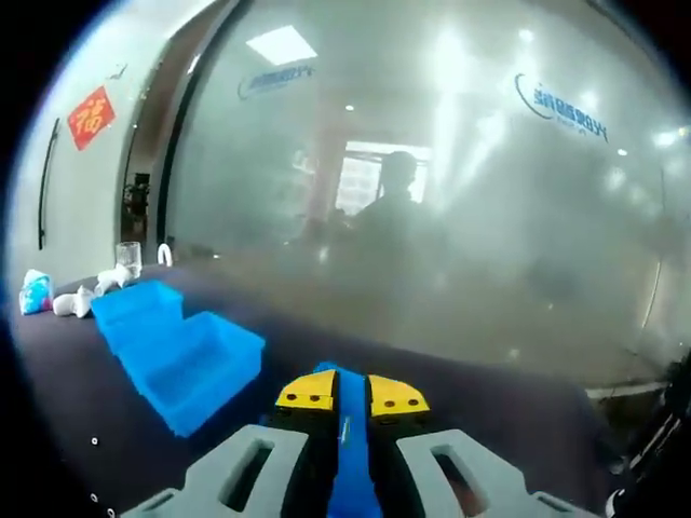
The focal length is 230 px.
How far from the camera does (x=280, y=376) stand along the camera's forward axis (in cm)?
26.1

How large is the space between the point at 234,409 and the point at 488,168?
0.465 m

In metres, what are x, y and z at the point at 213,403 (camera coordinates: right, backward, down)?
(-0.143, -0.163, 0.136)

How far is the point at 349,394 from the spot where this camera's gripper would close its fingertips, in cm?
12.8

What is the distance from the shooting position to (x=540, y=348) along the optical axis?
1.050 feet

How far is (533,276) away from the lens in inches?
11.92

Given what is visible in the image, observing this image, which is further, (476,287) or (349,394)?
(476,287)

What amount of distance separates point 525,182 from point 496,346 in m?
0.291

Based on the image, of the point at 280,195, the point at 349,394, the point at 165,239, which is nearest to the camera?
the point at 349,394

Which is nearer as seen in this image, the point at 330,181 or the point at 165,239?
the point at 330,181

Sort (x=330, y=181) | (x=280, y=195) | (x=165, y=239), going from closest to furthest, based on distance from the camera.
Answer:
(x=330, y=181) → (x=280, y=195) → (x=165, y=239)

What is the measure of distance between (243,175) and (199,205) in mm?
207

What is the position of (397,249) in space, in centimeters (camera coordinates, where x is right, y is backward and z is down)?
(6.5, -36.6, -2.6)

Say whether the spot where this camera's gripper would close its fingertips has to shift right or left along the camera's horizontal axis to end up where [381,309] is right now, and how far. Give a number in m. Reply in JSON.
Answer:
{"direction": "right", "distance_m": 0.031}

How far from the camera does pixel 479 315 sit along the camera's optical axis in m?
0.346

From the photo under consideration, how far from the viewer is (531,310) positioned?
0.314 meters

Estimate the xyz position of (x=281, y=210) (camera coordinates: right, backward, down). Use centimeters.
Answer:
(-14.8, -41.9, -10.7)

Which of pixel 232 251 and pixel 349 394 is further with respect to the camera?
pixel 232 251

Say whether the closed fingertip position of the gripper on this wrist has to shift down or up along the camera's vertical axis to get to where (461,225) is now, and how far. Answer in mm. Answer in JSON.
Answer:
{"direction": "up", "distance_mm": 119}

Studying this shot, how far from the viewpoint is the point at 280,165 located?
399 millimetres

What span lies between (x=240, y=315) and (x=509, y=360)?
514 mm

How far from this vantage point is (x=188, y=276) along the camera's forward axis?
47.7 cm

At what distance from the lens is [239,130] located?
0.428 m

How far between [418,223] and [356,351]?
0.736 ft

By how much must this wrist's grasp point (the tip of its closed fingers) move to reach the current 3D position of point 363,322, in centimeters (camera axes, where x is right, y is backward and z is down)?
(-0.1, -28.7, 4.9)

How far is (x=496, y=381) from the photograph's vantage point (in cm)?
28.9

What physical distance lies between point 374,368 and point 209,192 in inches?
22.41
